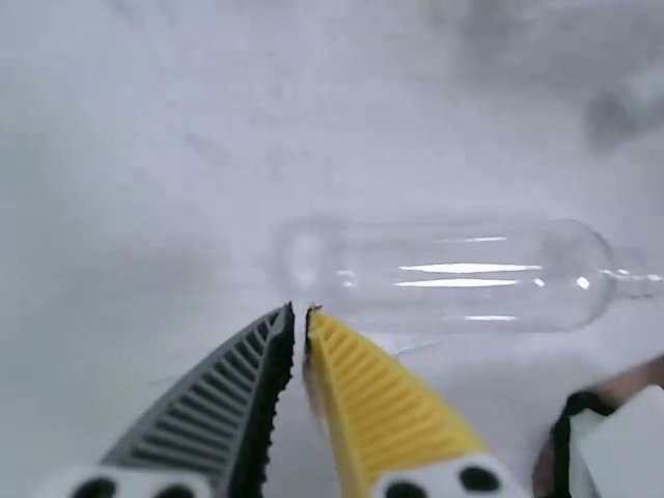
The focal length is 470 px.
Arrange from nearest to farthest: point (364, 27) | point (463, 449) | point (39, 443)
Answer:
point (463, 449)
point (364, 27)
point (39, 443)

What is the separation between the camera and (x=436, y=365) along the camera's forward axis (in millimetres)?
211

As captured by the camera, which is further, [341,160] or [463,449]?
[341,160]

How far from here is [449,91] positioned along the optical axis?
0.557 feet

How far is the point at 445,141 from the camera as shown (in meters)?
0.176

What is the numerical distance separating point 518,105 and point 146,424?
6.11 inches

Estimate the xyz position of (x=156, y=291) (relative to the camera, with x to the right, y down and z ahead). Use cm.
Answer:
(-8.0, 1.7, 21.3)

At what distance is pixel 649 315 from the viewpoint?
0.191 meters

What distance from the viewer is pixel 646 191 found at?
6.86 inches

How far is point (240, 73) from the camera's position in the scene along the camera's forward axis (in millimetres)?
176

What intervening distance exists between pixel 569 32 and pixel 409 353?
5.41 inches

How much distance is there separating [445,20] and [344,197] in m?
0.072

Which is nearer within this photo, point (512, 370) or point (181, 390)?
point (181, 390)

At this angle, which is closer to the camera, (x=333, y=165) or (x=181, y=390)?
(x=181, y=390)

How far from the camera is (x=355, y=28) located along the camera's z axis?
0.166 meters

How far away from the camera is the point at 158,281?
211 millimetres

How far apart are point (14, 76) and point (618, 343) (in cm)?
27.0

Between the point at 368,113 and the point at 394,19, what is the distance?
3.2 centimetres

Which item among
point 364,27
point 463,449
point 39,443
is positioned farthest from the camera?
point 39,443

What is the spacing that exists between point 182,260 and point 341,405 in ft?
0.421

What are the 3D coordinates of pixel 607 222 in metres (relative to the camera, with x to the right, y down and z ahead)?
(0.105, -0.012, 0.180)

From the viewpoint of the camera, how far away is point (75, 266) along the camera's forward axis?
21.3cm

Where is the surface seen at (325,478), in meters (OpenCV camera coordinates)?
(-0.004, 0.115, 0.240)
